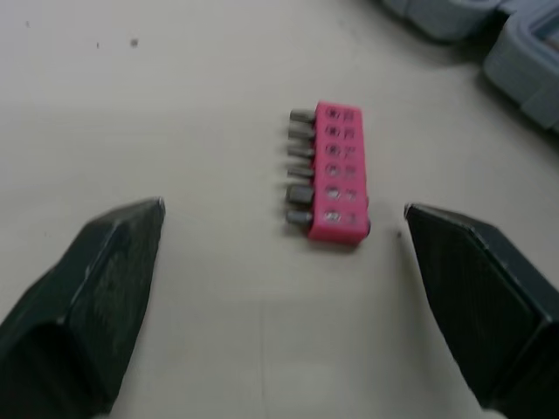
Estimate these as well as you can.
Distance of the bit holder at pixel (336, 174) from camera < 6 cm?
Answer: No.
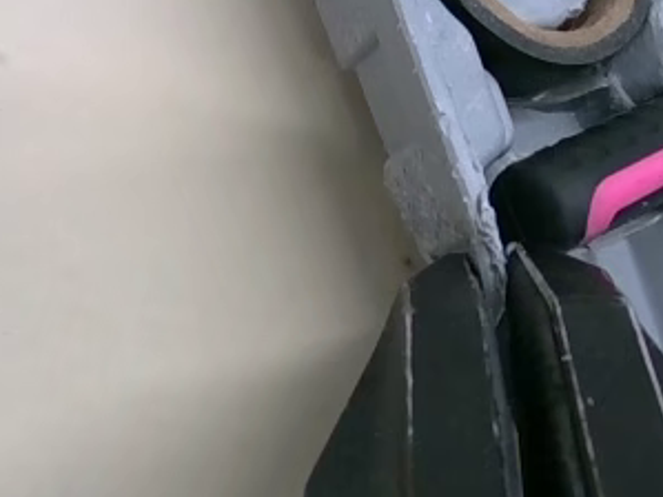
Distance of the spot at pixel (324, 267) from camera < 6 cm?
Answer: No.
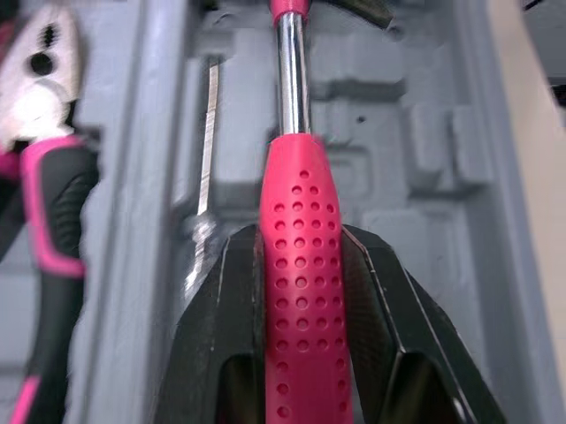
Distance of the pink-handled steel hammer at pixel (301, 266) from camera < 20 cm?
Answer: Yes.
